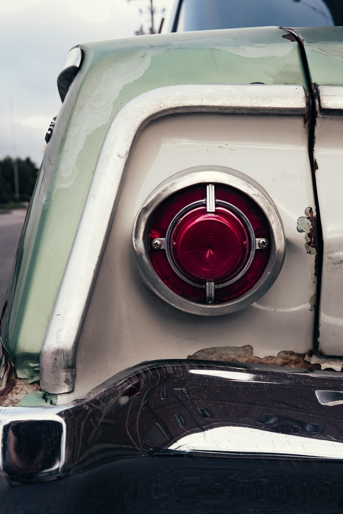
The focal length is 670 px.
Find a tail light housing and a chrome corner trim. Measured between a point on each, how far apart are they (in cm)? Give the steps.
Tail light housing: at (209, 240), depth ≈ 70.8 cm
Chrome corner trim: at (109, 197), depth ≈ 72.6 cm
Difference across the image ≈ 11.8 cm
Depth difference = 72.6 - 70.8 = 1.8 cm
Total distance = sqrt(difference across the image^2 + depth difference^2) = sqrt(11.8^2 + 1.8^2) = 11.9 cm
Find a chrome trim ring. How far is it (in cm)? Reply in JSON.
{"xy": [207, 178], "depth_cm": 70.5}
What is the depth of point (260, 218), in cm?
71.4
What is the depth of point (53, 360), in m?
0.69
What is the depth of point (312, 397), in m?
0.68
